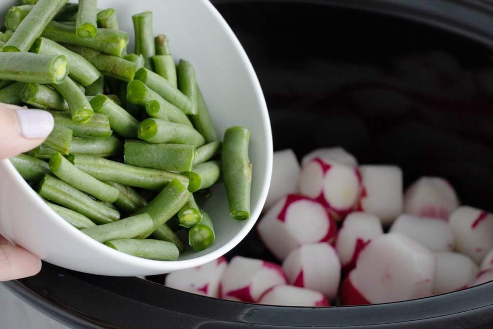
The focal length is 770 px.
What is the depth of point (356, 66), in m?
0.348
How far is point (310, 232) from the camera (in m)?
0.337
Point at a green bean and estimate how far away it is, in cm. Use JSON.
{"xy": [125, 173], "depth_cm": 24.6}
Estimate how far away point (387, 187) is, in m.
0.356
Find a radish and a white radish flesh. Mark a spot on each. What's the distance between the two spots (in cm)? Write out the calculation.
Radish: at (390, 272), depth ~ 31.0 cm
White radish flesh: at (295, 225), depth ~ 33.7 cm
Offset in the image plane ~ 4.0 cm
Depth offset = 33.7 - 31.0 = 2.7 cm
Distance = sqrt(offset in the image plane**2 + depth offset**2) = sqrt(4.0**2 + 2.7**2) = 4.8 cm
